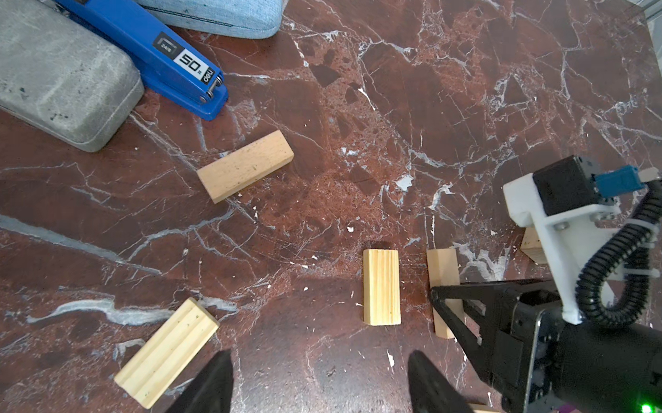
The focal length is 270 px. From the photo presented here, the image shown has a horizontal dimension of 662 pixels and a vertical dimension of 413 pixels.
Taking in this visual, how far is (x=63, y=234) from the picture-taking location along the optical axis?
0.586 feet

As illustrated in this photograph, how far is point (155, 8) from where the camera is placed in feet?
0.70

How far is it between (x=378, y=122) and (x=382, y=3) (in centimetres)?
14.5

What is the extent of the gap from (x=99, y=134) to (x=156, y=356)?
149 millimetres

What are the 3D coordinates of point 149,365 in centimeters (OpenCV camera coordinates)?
(-11.9, 9.8, 16.8)

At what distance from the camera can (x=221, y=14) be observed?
0.729 feet

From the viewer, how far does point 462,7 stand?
1.206 feet

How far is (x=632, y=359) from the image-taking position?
5.38 inches

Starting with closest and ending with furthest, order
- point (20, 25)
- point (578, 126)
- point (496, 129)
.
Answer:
point (20, 25)
point (496, 129)
point (578, 126)

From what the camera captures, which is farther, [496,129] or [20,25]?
[496,129]

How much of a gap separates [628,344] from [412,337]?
0.14 m

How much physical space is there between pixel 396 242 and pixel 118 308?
9.03 inches

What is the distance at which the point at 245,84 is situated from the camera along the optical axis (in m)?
0.25

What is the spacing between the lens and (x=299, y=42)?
27.4cm

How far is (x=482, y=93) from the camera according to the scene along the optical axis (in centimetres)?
34.5

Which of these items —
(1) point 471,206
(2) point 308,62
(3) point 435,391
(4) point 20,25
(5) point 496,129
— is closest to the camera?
(3) point 435,391

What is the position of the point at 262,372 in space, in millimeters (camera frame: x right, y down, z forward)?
(-53, 120, 200)

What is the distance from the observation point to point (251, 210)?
0.737 ft

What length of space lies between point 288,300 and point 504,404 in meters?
0.16

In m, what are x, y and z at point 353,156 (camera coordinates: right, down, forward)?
(0.022, -0.046, 0.267)

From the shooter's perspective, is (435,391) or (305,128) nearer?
(435,391)

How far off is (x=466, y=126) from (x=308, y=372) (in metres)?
0.30
